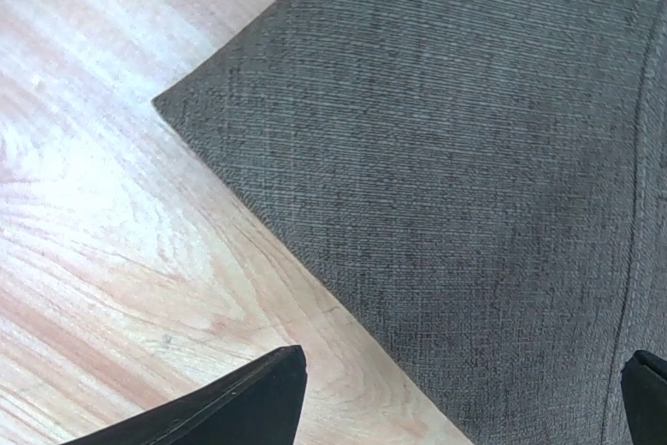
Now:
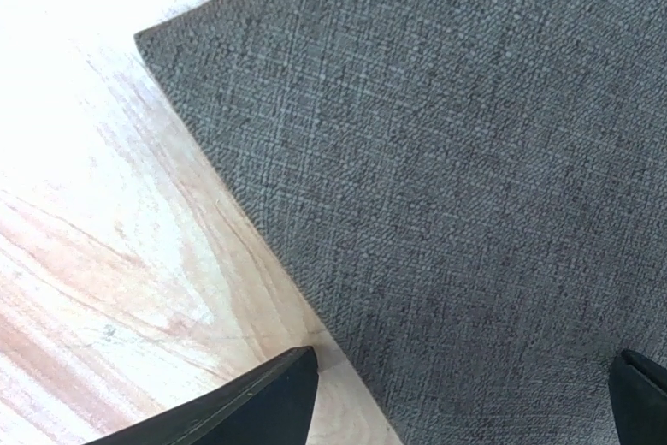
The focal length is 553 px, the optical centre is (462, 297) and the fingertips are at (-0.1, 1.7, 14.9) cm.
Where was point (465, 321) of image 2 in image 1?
[441, 269]
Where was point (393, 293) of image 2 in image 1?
[377, 253]
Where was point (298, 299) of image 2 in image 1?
[308, 283]
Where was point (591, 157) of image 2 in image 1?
[511, 120]
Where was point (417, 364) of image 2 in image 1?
[409, 309]
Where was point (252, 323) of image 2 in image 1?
[277, 312]
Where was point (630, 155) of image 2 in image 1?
[542, 113]
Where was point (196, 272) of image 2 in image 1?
[225, 278]
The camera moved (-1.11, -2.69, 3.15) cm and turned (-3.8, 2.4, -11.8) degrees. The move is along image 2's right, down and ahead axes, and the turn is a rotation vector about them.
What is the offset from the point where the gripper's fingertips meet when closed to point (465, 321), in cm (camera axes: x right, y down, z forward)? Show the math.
Same point in image 1: (441, 269)
Lens distortion: small
With the camera's turn undone = (441, 269) rotated by (3.8, -2.4, 11.8) degrees = (428, 226)
Disparity in y = 226 - 321 = -95 px
Pixels from centre = 226 - 297 = -71 px
Depth = (focal length * move down - pixels from centre * move ahead) / disparity = (553 * (-2.69) - (-71) * 3.15) / (-95) = (-1487.57 - (-223.65)) / (-95) = -1263.92 / (-95) = 13.3 cm
Right of the camera = (x - centre x) * depth / focal length = (465 - 462) * 13.3 / 553 = 0.1 cm
Down from the camera = (y - centre y) * depth / focal length = (321 - 297) * 13.3 / 553 = 0.6 cm
Offset = (right, down, depth) - fingertips = (0.1, 0.6, 13.3) - (-0.1, 1.7, 14.9) = (0.2, -1.1, -1.6) cm
Would closing now pinch that exact spot? no
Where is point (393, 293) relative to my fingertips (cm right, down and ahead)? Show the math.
Same point in image 1: (377, 253)
Lens distortion: small
With the camera's turn undone = (377, 253) rotated by (3.8, -2.4, 11.8) degrees = (367, 196)
Disparity in y = 196 - 293 = -97 px
Pixels from centre = 196 - 297 = -101 px
Depth = (focal length * move down - pixels from centre * move ahead) / disparity = (553 * (-2.69) - (-101) * 3.15) / (-97) = (-1487.57 - (-318.15)) / (-97) = -1169.42 / (-97) = 12.1 cm
Right of the camera = (x - centre x) * depth / focal length = (393 - 462) * 12.1 / 553 = -1.5 cm
Down from the camera = (y - centre y) * depth / focal length = (293 - 297) * 12.1 / 553 = -0.1 cm
Offset = (right, down, depth) - fingertips = (-1.5, -0.1, 12.1) - (-0.1, 1.7, 14.9) = (-1.4, -1.8, -2.8) cm
Would closing now pinch that exact spot? no
